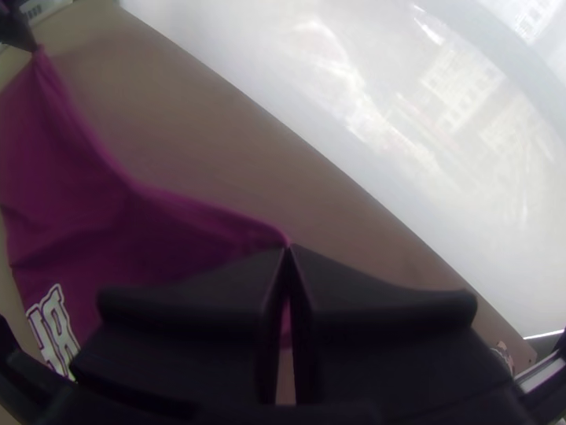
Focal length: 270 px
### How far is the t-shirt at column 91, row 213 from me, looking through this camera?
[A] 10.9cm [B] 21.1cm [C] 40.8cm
[B] 21.1cm

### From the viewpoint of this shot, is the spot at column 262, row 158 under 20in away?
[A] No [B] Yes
[B] Yes

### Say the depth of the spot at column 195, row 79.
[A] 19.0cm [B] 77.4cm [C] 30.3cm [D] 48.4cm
[C] 30.3cm

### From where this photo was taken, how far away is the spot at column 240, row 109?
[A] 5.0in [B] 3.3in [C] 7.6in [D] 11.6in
[D] 11.6in

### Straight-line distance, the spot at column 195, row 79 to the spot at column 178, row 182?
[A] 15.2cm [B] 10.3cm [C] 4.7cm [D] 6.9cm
[A] 15.2cm

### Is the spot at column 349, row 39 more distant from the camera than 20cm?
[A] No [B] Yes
[B] Yes

